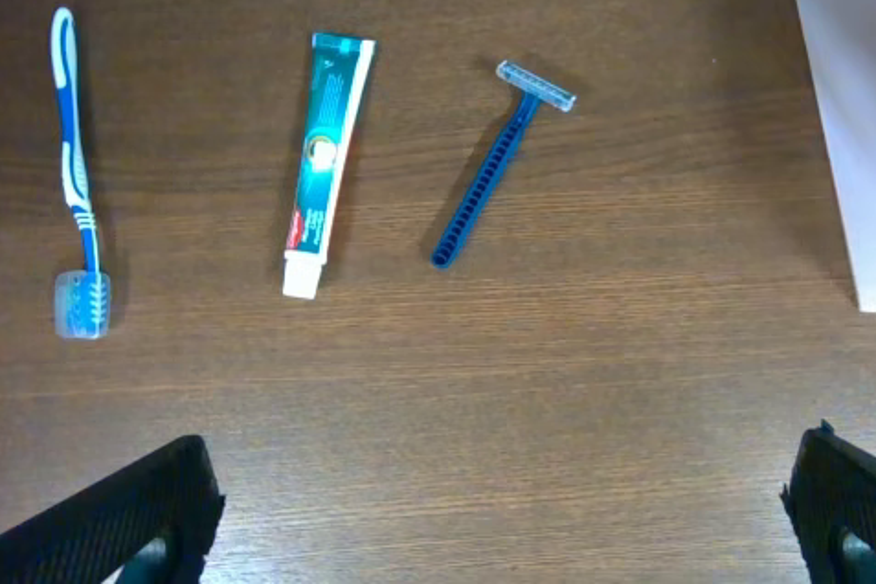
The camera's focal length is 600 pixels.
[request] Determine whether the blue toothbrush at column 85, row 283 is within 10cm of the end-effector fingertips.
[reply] no
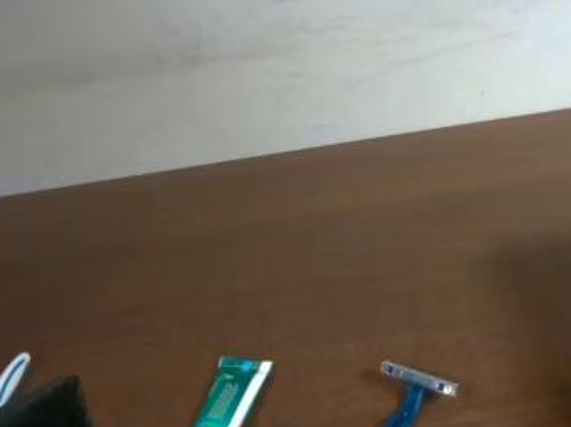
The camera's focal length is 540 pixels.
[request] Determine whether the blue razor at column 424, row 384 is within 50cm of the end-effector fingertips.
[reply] yes
